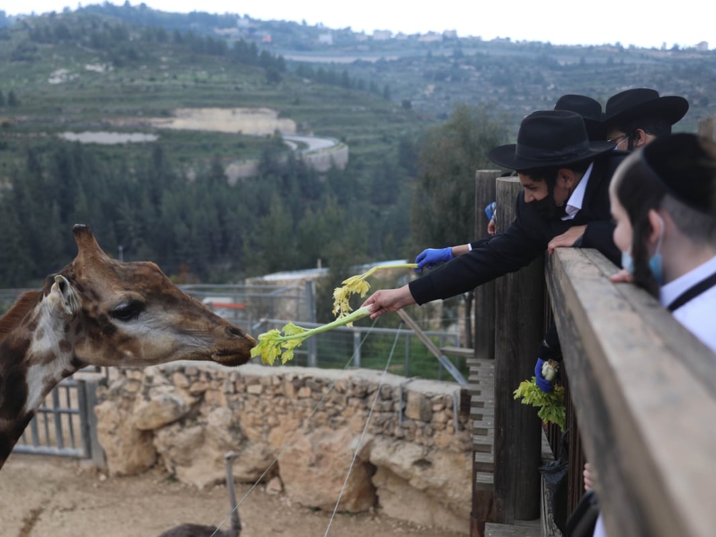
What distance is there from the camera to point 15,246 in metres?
38.8

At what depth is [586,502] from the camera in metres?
1.66

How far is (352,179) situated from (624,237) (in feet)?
191

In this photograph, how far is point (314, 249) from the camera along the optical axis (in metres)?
37.7

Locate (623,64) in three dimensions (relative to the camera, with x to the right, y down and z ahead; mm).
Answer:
(13720, -10565, 37180)

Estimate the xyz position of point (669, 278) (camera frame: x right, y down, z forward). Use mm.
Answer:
(621, 20, 1434)

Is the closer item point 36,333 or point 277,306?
point 36,333

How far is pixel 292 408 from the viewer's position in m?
9.31

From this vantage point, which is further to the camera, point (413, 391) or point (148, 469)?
point (148, 469)

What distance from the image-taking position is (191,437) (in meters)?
9.72

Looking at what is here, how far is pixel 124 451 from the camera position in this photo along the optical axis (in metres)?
9.87

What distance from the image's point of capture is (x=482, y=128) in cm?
1538

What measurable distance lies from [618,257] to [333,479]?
7.48 m

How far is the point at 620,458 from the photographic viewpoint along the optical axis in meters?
0.95

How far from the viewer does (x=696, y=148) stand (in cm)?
140

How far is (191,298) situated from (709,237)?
237 cm

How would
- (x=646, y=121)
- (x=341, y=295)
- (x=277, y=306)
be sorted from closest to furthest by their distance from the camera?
(x=341, y=295)
(x=646, y=121)
(x=277, y=306)

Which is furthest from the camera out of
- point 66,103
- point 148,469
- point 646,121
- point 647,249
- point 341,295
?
point 66,103

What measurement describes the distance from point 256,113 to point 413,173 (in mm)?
28919

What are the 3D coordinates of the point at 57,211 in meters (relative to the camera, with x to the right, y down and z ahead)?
(-18.26, -3.47, 43.03)

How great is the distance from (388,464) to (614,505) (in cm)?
796

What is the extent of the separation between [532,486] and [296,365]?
785 centimetres

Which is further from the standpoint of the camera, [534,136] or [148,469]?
[148,469]
